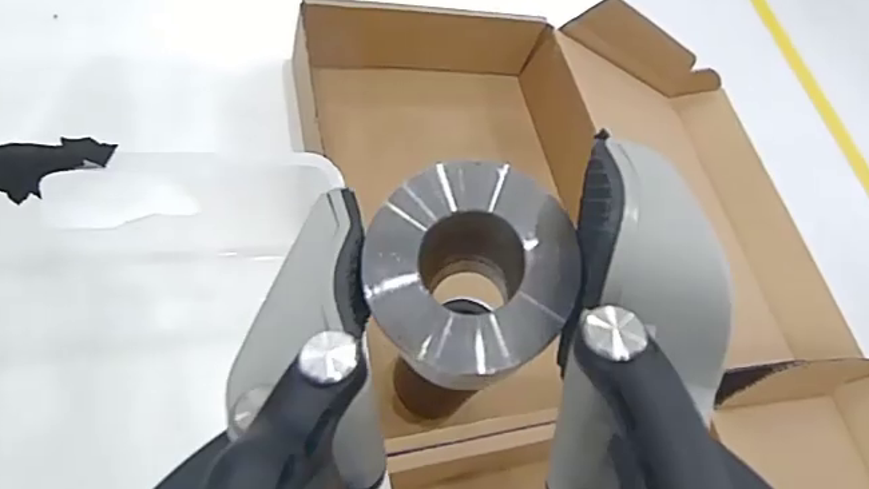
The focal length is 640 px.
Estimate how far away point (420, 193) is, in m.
0.117
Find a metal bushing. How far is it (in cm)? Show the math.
Position in the image: (447, 349)
Edge pixels: (403, 184), (520, 365)
Size in the image = √((520 − 403)² + (365 − 184)²) = 216 px
Actual size ≈ 3.8 cm
Depth = focal length × actual size / size in the image = 640 × 3.8 / 216 = 11.3 cm
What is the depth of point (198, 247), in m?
0.400
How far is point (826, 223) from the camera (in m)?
1.635
